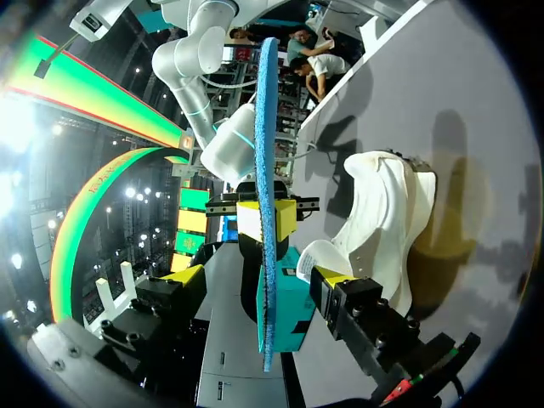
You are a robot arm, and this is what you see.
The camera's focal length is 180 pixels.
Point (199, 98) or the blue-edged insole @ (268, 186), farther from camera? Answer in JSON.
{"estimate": "point (199, 98)"}
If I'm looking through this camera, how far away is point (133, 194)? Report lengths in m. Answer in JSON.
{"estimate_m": 4.41}
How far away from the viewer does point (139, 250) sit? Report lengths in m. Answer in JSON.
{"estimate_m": 4.89}
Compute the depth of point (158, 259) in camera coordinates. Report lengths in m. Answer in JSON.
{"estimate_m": 5.78}
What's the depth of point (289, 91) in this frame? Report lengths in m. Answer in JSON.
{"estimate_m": 2.37}
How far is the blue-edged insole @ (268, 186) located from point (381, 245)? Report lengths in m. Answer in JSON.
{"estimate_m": 0.14}
